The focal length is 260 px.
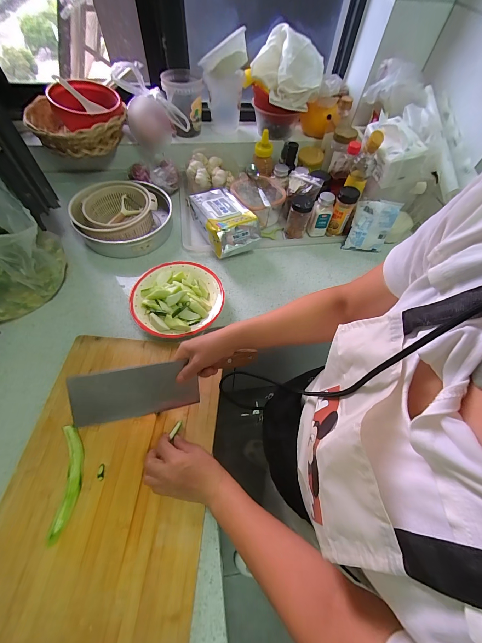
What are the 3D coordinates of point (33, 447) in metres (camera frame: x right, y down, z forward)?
(-0.353, 0.213, 0.440)

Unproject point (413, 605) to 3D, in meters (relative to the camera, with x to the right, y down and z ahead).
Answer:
(0.105, 0.172, 0.157)

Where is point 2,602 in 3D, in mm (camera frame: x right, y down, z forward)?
(-315, 372, 342)

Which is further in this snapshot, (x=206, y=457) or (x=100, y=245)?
(x=100, y=245)

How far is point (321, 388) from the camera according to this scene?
1.114 feet

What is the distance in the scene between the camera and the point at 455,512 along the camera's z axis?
148 millimetres

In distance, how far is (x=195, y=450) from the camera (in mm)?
414

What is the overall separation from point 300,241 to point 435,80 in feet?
1.774

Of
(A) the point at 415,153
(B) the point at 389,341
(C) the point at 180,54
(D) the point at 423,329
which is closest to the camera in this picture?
(D) the point at 423,329

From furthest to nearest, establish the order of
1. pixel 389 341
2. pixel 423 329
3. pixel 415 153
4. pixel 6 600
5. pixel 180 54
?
pixel 180 54 > pixel 415 153 > pixel 6 600 > pixel 389 341 > pixel 423 329

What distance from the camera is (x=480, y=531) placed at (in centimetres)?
13.5

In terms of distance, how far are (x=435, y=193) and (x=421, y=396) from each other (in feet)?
2.423

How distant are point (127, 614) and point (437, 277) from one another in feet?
1.789

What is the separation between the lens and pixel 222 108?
789 mm

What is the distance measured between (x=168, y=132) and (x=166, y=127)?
14mm

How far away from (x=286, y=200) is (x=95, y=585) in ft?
2.882

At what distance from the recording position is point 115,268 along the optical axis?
66.8cm

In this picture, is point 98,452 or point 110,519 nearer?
point 110,519

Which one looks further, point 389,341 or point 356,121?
point 356,121

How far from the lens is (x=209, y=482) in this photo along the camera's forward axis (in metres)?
0.375

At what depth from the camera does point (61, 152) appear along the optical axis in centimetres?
70.5

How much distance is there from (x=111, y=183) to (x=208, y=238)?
321 mm

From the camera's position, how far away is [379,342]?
0.246 m
